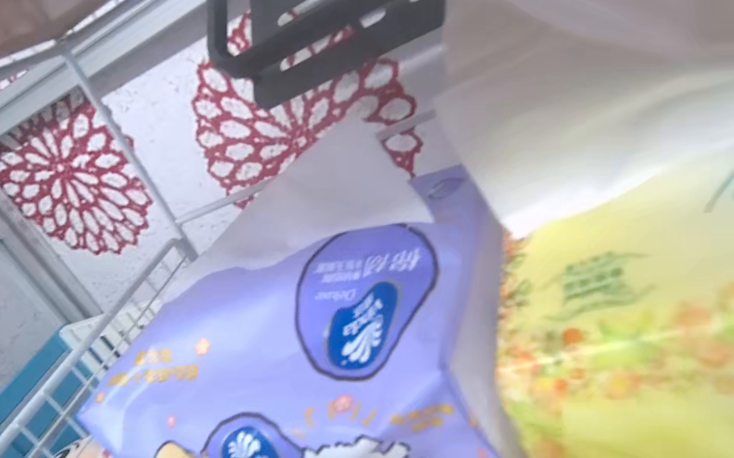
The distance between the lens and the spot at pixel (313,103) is 44.4 cm.
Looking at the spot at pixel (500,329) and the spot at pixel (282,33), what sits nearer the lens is the spot at pixel (500,329).
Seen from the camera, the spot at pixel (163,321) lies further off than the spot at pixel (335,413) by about 4.5 cm.
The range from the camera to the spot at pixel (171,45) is 44.3 cm.
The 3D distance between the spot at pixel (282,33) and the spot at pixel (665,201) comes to 23.4 cm.
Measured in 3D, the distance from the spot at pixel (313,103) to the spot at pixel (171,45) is 13.0 cm.
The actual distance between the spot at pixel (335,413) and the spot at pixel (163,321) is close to 7.8 cm.
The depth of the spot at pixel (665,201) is 11.4 cm.
